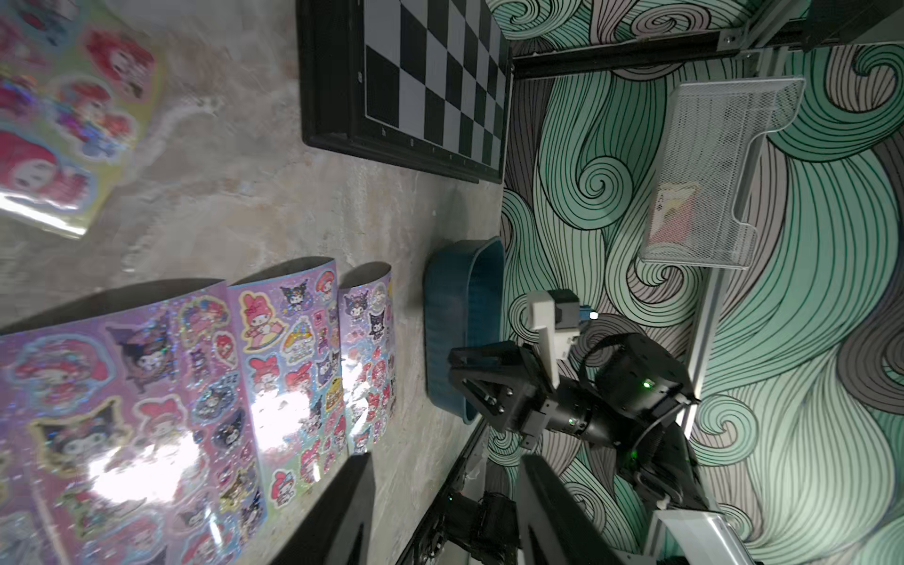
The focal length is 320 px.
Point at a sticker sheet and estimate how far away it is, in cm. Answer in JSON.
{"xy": [365, 312], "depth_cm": 30.5}
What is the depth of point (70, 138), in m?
0.125
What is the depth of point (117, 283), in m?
0.144
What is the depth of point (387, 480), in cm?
39.4
